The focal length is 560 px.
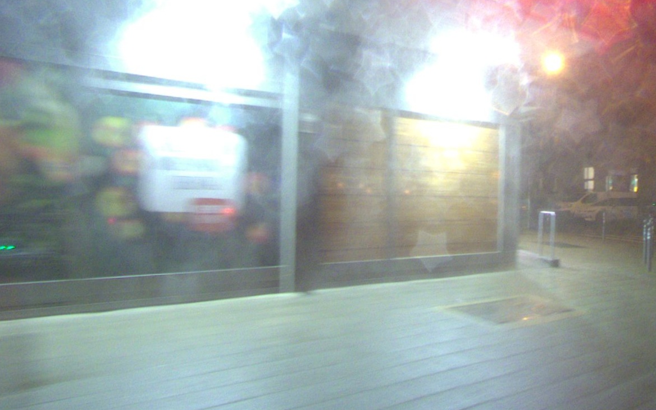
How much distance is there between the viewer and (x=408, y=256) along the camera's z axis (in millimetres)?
8299

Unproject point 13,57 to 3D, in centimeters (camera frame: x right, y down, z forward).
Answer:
(-306, -139, 560)

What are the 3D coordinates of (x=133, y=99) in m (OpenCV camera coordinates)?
(-2.09, -1.10, 6.15)

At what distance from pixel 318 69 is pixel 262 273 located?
2.64 metres

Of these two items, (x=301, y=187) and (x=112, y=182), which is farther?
(x=301, y=187)

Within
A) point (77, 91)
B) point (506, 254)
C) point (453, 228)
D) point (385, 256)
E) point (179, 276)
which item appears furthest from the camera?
point (506, 254)

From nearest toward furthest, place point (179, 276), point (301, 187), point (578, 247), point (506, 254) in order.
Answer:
point (179, 276)
point (301, 187)
point (506, 254)
point (578, 247)

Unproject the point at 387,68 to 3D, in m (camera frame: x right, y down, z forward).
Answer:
(0.86, -1.90, 8.00)

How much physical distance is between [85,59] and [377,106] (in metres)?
3.80

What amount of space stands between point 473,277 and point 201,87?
4923 mm

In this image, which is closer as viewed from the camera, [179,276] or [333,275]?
[179,276]

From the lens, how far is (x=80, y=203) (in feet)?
19.4

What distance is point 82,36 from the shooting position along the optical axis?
19.3 ft

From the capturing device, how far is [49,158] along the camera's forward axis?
19.0ft

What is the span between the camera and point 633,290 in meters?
7.95

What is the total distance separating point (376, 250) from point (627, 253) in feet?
26.8

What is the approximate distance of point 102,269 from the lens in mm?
6106

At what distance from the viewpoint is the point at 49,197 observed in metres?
5.79

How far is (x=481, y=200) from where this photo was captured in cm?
914

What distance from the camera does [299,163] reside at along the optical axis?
719 cm

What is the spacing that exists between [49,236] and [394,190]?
4465mm

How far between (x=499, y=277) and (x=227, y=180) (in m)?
4.58

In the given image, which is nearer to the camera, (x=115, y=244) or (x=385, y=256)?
(x=115, y=244)
